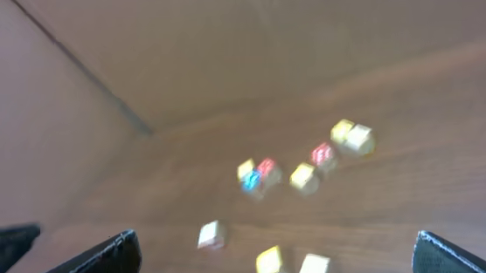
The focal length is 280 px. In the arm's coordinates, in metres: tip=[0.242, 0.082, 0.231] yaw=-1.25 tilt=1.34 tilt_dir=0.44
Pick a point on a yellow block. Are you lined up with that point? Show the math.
Yellow block: pixel (271, 264)
Going straight down, the gripper lands: below the picture
Gap right in the picture ≈ -0.124 m
Gap up in the picture ≈ 0.122 m
Picture right, in the arm's axes = (cos(yaw), sin(yaw)) = (cos(-1.25), sin(-1.25)) = (0.315, -0.949)
Picture up, in the arm's axes = (-sin(yaw), cos(yaw)) = (0.949, 0.315)
Move = gap right * picture right + gap up * picture up = -0.124 * (0.315, -0.949) + 0.122 * (0.949, 0.315) = (0.077, 0.156) m
New position = tip + move = (0.242, 0.082) + (0.077, 0.156) = (0.319, 0.238) m
Length of the move = sqrt(0.077^2 + 0.156^2) = 0.174 m
Lined up (within 0.02 m)? 0.174 >= 0.02, so no
